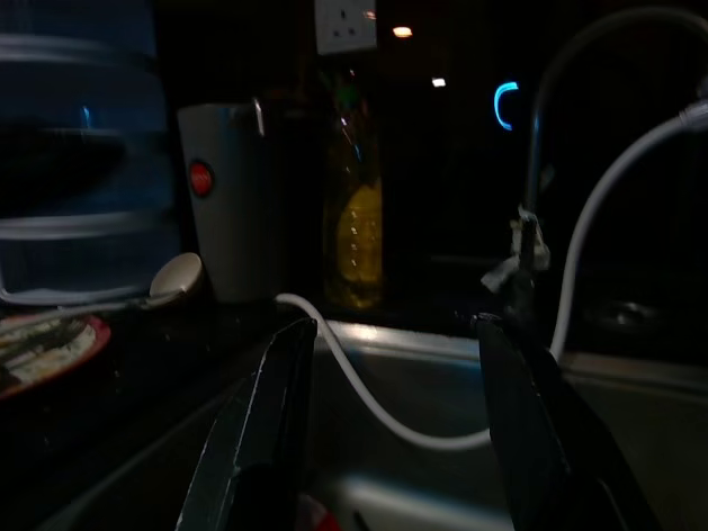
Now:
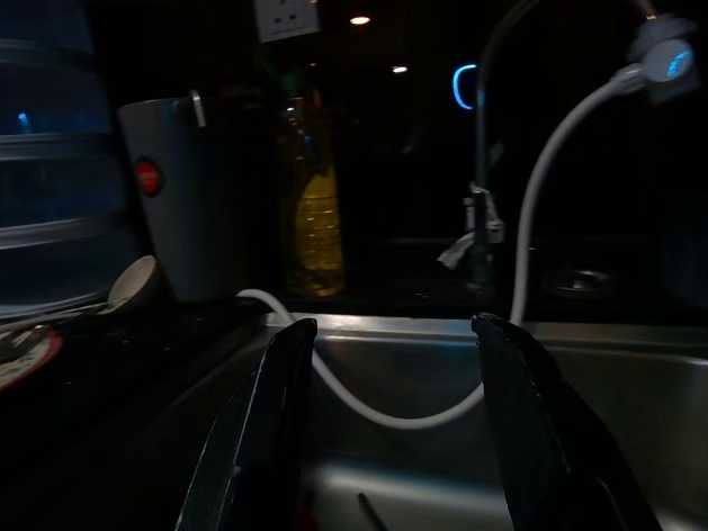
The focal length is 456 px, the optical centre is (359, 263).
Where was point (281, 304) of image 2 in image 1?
[318, 311]
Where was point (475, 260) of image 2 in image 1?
[518, 285]
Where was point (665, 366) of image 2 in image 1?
out of view
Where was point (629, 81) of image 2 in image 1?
[700, 117]
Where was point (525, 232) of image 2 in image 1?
[573, 261]
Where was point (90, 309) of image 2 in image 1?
[134, 302]
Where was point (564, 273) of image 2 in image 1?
[608, 305]
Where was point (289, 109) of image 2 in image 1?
[343, 121]
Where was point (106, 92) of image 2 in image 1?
[164, 93]
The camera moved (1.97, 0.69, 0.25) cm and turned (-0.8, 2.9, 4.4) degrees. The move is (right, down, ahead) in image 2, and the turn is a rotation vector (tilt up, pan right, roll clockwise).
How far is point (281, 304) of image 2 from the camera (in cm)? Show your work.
Match in image 1: (318, 311)
Lens distortion: small
Without the rotation = (318, 311) rotated by (0.8, -2.9, -4.4) degrees = (298, 309)
Parallax in x = 298 - 281 = 17 px
Pixels from centre = 298 - 359 = -61 px
Depth = (focal length * move right - pixels from centre * move ahead) / parallax = (456 * 1.97 - (-61) * 0.25) / 17 = (898.32 - (-15.25)) / 17 = 913.57 / 17 = 53.7 cm
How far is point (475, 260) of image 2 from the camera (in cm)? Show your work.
Match in image 1: (518, 285)
Lens distortion: small
Without the rotation = (518, 285) rotated by (0.8, -2.9, -4.4) degrees = (493, 267)
Parallax in x = 493 - 475 = 18 px
Pixels from centre = 493 - 359 = 134 px
Depth = (focal length * move right - pixels from centre * move ahead) / parallax = (456 * 1.97 - 134 * 0.25) / 18 = (898.32 - 33.5) / 18 = 864.82 / 18 = 48.0 cm
